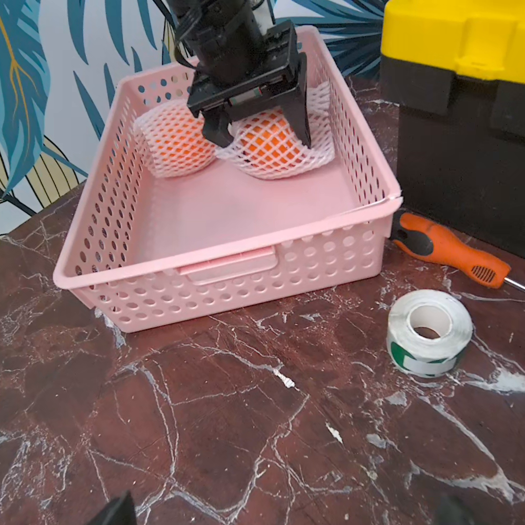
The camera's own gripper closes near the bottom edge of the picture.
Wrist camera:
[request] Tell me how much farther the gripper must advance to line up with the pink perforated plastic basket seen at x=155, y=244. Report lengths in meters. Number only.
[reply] 0.312
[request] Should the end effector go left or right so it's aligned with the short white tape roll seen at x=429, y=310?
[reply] right
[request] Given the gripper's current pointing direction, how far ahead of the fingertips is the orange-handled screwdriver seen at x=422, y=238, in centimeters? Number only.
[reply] 22.2
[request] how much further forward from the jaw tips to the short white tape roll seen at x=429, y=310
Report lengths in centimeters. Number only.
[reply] 16.6
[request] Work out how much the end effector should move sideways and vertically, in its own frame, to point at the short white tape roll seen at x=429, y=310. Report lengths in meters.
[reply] 0.103 to the right, then 0.025 down
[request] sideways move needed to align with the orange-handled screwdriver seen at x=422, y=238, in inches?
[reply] 4.4 to the right
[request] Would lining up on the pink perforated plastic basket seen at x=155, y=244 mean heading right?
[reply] no
